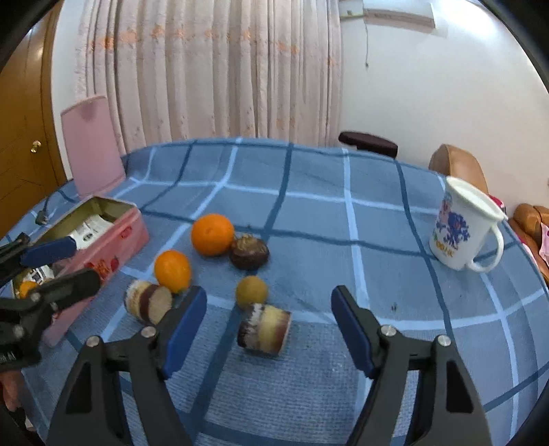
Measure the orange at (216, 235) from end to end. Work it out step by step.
Actual size ≈ 4.5 cm
Endpoints: (190, 235), (234, 235)
Apparent size = 234 - 190 = 44 px
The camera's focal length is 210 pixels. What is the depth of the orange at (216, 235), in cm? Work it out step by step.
Distance = focal length · actual size / apparent size = 210 · 4.5 / 44 = 21.5 cm
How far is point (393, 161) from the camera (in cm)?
32.7
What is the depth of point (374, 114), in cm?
188.8
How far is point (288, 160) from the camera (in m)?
0.36
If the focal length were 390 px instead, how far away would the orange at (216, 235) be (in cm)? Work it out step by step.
Distance = focal length · actual size / apparent size = 390 · 4.5 / 44 = 39.9 cm
